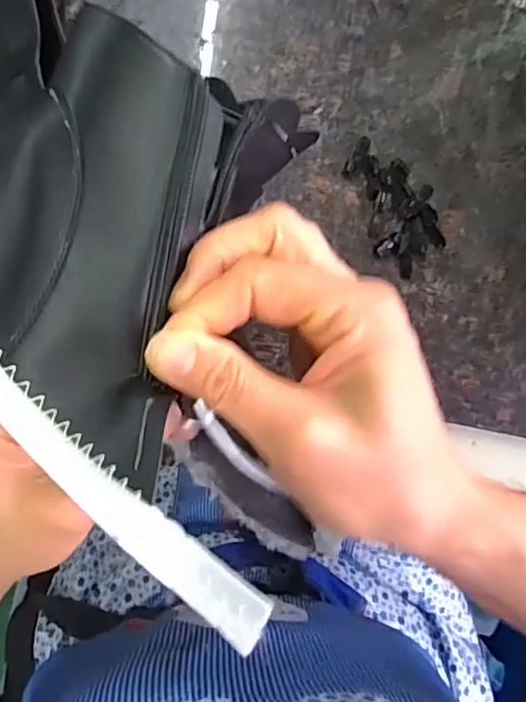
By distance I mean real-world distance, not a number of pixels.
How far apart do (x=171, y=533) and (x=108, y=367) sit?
6.3 cm

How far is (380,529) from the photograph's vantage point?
20.1cm

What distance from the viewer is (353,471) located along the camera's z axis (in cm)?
19.3

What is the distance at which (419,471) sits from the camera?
0.659 ft

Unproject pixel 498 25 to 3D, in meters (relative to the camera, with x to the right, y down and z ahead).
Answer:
(0.152, -0.212, 0.388)

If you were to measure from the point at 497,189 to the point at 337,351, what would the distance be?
0.245 meters

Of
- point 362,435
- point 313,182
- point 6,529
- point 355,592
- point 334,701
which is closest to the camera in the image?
point 362,435

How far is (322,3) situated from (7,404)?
330 mm

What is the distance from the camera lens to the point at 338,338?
0.643ft

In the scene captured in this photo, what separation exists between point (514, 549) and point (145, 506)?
129mm

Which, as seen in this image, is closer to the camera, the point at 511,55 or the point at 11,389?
the point at 11,389

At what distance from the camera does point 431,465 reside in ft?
0.669

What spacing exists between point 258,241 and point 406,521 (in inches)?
4.24

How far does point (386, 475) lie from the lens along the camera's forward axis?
0.196 m

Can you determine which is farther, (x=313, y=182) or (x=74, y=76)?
(x=313, y=182)

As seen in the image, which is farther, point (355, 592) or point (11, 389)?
point (355, 592)

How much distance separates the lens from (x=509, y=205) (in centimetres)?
38.3

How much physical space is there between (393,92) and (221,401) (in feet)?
0.912

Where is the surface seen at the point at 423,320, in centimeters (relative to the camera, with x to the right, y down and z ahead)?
(9.9, -2.0, 37.7)

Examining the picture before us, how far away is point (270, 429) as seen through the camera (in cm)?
19.2

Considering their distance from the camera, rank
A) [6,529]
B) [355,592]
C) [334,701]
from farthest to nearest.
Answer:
[355,592] > [334,701] > [6,529]

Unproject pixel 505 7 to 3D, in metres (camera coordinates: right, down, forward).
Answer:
(0.157, -0.225, 0.389)

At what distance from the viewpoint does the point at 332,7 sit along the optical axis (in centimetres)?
38.1
